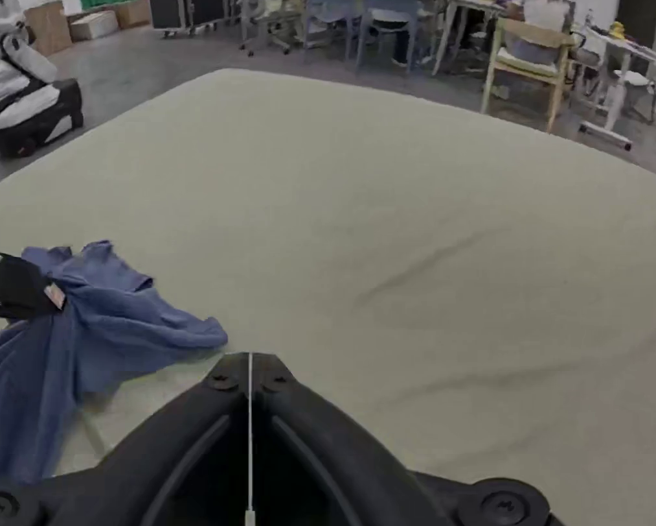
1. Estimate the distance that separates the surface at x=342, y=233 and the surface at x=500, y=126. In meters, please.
0.761 m
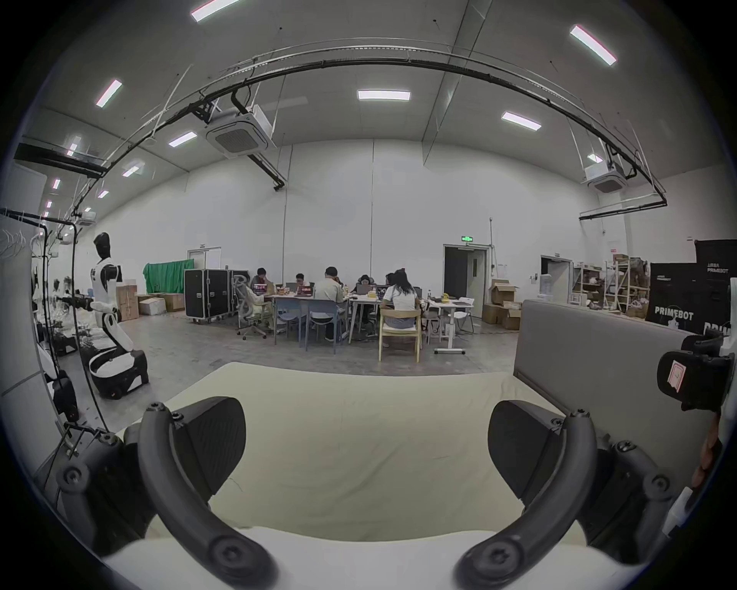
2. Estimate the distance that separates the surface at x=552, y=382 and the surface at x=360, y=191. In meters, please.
6.150 m
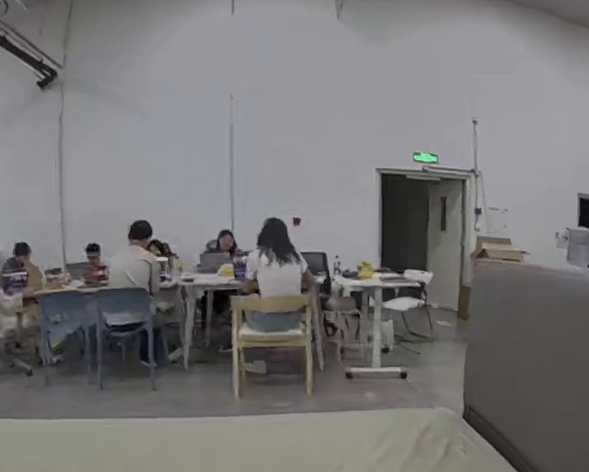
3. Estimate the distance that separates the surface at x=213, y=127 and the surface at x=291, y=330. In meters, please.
3.969 m
